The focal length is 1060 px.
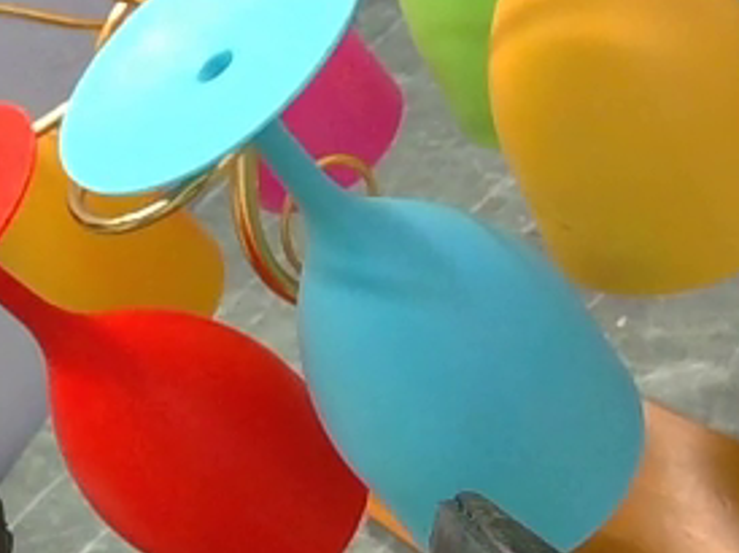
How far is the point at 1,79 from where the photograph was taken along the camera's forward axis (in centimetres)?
75.4

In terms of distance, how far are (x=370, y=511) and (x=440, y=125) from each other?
0.302 m

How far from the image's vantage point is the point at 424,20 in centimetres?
38.7

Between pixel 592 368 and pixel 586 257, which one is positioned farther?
pixel 586 257

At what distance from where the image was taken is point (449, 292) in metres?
0.257

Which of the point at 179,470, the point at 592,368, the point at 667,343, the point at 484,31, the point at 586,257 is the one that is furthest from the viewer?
the point at 667,343

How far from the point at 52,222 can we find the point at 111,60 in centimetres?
16.8

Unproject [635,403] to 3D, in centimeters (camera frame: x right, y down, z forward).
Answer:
(7.4, 3.6, 30.4)

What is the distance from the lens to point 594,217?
321mm

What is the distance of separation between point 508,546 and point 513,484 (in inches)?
6.49

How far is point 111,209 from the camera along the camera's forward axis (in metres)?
0.235

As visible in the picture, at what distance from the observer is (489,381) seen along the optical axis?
26.2 cm

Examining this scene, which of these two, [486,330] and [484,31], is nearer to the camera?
[486,330]

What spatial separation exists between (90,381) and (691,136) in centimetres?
18.0

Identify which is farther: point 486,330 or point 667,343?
point 667,343

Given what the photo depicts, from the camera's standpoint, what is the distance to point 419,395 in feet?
0.856

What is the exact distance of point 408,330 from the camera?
257mm

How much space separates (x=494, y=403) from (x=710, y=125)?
3.95 inches

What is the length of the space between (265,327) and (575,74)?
446 mm

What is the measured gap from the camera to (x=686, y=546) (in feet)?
1.487

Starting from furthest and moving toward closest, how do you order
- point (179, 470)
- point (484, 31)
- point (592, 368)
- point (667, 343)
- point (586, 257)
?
point (667, 343) → point (484, 31) → point (586, 257) → point (179, 470) → point (592, 368)

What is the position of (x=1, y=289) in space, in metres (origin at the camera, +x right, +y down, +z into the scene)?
(-0.099, 0.003, 0.278)

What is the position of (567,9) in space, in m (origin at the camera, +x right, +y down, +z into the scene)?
(0.051, -0.069, 0.289)
